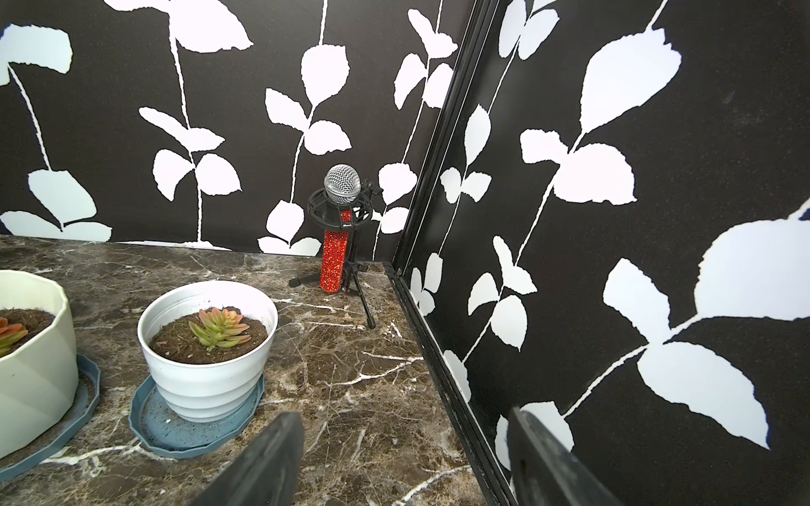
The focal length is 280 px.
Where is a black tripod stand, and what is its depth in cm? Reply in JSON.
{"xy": [325, 211], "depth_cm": 42.1}
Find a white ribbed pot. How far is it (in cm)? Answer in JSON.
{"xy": [206, 391], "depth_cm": 29.1}
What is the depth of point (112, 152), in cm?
47.8
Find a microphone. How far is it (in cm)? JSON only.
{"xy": [341, 181], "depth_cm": 39.1}
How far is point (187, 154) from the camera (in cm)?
51.4
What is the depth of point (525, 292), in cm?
43.9
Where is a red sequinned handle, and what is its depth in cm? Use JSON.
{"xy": [330, 281], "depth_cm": 52.1}
